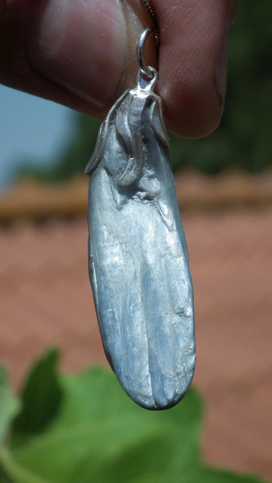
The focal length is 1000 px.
Depth to the metal wire loop seen at <140, 54>, please. (in centimetres) A rough figure will do. -> 17 cm
Estimate the physical length of the polished stone pendant seen at <140, 252> from the picture. (in centimetres) A rough figure will do. -> 6 cm
Measure the straight-line distance from the polished stone pendant seen at <140, 252> to the metal wire loop seen at <140, 54>. (in centimetres) A rough figure will do. -> 3 cm
How far away does the polished stone pendant seen at <140, 252> sit from the point where this was shot? (in centimetres) A rough figure will do. -> 16 cm
Would a 2.8 cm slot accommodate the polished stone pendant seen at <140, 252> widthwise? -> yes
